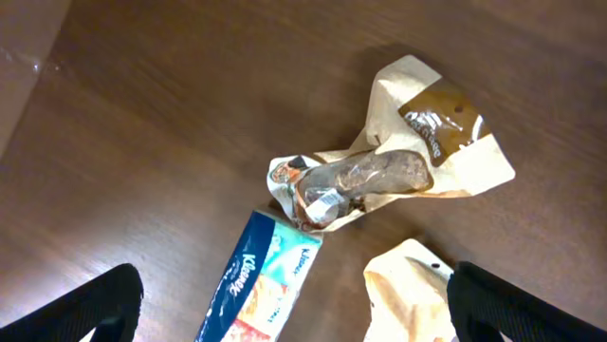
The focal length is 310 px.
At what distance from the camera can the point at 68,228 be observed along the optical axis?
1.242 ft

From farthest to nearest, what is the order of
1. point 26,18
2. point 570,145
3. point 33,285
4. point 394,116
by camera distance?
point 33,285 > point 26,18 > point 570,145 > point 394,116

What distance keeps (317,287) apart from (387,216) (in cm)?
11.1

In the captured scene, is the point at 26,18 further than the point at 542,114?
Yes

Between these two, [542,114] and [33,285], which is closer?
[542,114]

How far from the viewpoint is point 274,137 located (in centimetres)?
34.9

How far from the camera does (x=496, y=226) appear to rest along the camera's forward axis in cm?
32.1

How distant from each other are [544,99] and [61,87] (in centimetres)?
55.6

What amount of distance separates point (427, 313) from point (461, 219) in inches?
4.10

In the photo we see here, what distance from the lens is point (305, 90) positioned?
1.130ft

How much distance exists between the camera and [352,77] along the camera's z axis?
1.110 ft

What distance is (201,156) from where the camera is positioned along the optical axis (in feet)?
1.18

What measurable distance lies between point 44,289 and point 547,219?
59.1 cm

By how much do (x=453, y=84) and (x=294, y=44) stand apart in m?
0.18

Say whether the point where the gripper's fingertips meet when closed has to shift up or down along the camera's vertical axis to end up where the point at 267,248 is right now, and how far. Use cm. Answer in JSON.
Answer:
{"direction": "down", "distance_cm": 3.8}

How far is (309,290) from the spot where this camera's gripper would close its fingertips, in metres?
0.27

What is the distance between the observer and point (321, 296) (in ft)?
1.12

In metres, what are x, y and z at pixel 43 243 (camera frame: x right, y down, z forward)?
(-0.327, 0.090, 0.382)

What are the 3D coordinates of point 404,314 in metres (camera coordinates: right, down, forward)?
(0.095, 0.134, 0.288)

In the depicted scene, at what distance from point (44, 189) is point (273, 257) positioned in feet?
1.04

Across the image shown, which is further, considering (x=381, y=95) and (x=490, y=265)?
(x=490, y=265)

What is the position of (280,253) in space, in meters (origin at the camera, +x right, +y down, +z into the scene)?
(-0.022, 0.076, 0.290)

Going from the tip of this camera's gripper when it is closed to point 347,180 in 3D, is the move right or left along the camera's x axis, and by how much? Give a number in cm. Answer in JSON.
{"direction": "right", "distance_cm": 4.2}

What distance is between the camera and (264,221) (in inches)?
11.55

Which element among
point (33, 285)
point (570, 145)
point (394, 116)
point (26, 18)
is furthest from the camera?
point (33, 285)

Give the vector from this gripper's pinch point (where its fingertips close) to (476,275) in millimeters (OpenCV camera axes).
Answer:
(47, -6, -13)

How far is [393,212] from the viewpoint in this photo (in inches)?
13.12
